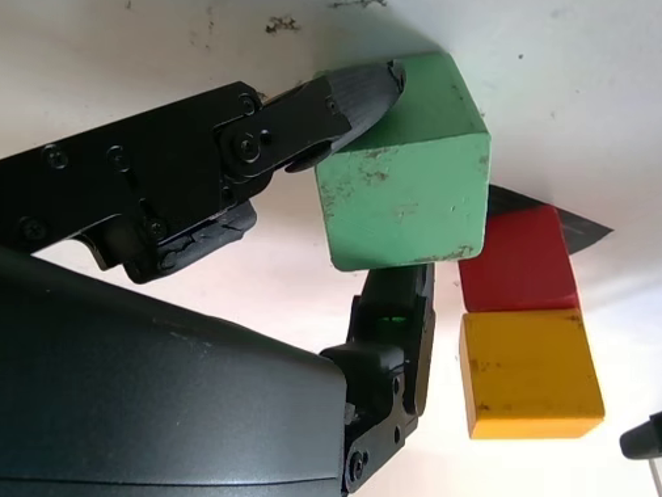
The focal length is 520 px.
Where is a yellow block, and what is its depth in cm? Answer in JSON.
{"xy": [526, 361], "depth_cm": 20.9}
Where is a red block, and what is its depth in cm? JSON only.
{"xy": [521, 270], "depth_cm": 22.4}
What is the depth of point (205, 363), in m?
0.07
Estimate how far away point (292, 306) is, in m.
0.35
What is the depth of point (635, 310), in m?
0.33
